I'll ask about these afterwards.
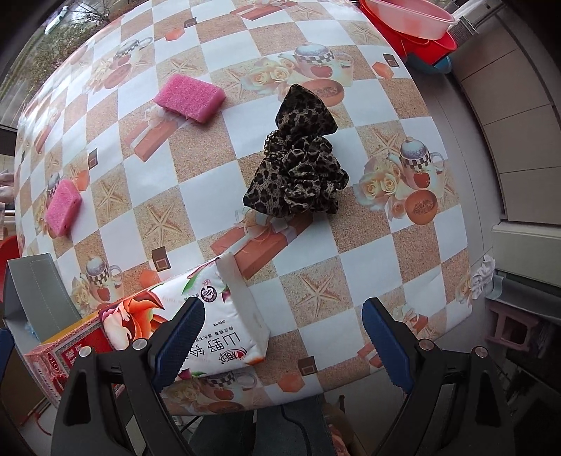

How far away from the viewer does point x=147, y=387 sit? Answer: 1.8 in
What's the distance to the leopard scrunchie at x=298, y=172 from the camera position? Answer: 6.7 in
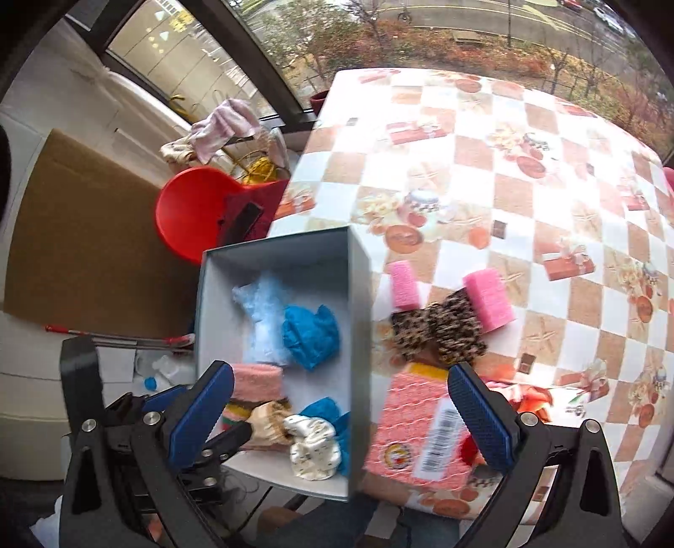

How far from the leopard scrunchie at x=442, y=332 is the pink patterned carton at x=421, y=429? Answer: 5.3 in
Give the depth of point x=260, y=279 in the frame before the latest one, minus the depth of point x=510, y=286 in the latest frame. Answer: -2.4 in
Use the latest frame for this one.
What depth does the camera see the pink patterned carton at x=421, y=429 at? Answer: 5.9 in
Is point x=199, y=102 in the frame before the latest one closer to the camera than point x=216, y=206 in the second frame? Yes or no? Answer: yes
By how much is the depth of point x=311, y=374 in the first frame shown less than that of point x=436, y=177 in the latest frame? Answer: 4.5 in
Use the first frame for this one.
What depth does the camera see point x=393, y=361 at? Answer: 2.7 in
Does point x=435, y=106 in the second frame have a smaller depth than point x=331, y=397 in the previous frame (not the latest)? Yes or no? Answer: yes
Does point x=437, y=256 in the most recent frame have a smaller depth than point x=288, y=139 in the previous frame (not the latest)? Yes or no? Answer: no
